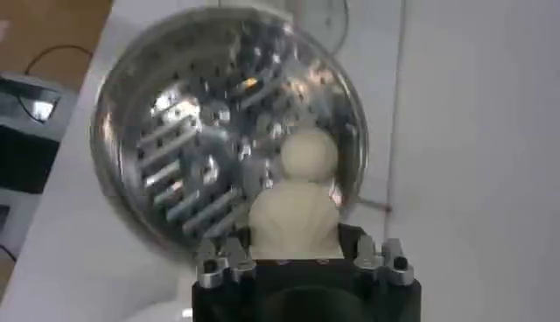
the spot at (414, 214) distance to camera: 58 centimetres
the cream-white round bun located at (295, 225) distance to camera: 19 centimetres
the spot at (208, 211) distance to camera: 35 centimetres
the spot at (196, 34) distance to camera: 34 centimetres
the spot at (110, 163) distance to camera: 29 centimetres
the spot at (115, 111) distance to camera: 32 centimetres
